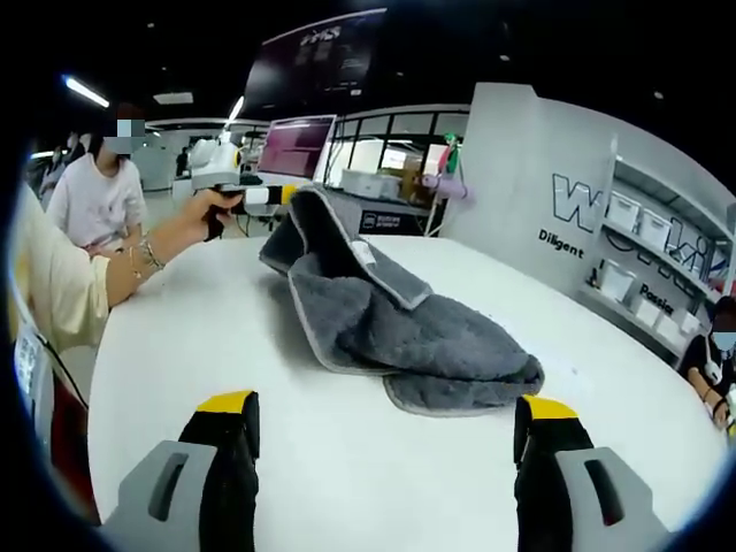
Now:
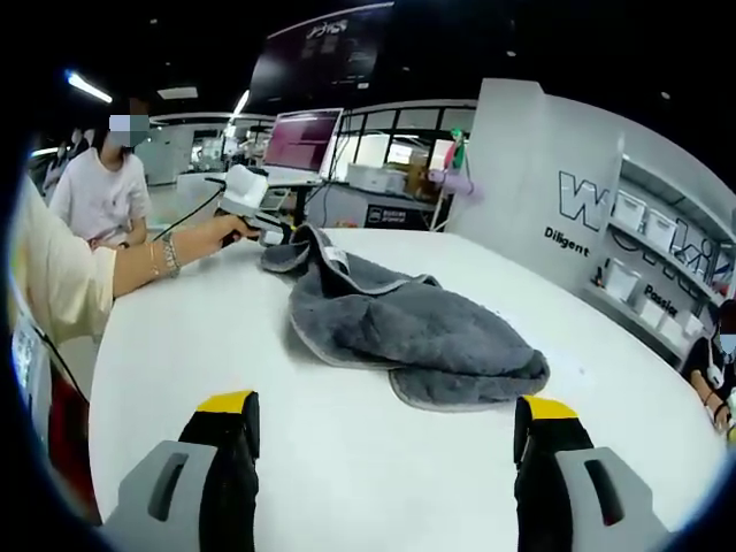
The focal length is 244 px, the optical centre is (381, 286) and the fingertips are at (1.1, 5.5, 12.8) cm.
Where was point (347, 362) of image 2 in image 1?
[343, 368]
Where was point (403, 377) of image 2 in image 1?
[397, 383]
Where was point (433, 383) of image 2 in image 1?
[426, 388]
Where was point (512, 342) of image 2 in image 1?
[506, 347]
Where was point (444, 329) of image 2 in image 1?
[437, 334]
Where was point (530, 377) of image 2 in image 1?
[525, 382]
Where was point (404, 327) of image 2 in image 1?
[397, 332]
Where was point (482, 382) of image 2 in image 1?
[475, 387]
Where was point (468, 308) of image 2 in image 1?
[462, 313]
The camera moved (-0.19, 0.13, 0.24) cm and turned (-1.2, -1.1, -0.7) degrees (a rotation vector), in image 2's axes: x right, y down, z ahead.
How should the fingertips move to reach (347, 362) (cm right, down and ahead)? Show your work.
Same point in image 1: (343, 368)
Lens distortion: small
Without the rotation = (343, 368) rotated by (1.2, 1.1, 0.7) degrees = (347, 362)
Disparity in x = 347 − 347 = 0 px, too small to triangulate
Estimated depth ≈ 23.7 cm
Right of the camera ≈ -3.4 cm
Down from the camera ≈ 7.7 cm
From the fingertips = (right, down, depth) − fingertips = (-3.4, 7.7, 23.7) − (1.1, 5.5, 12.8) = (-4.5, 2.2, 10.9) cm
If I closed now, would that point be between the fingertips? no
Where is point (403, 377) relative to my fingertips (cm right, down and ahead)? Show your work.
Same point in image 1: (397, 383)
Lens distortion: small
Without the rotation = (397, 383) rotated by (1.2, 1.1, 0.7) degrees = (400, 377)
Disparity in x = 400 − 403 = -3 px, too small to triangulate
Estimated depth ≈ 23.1 cm
Right of the camera ≈ 2.2 cm
Down from the camera ≈ 9.1 cm
From the fingertips = (right, down, depth) − fingertips = (2.2, 9.1, 23.1) − (1.1, 5.5, 12.8) = (1.1, 3.6, 10.3) cm
If I closed now, would that point be between the fingertips? no
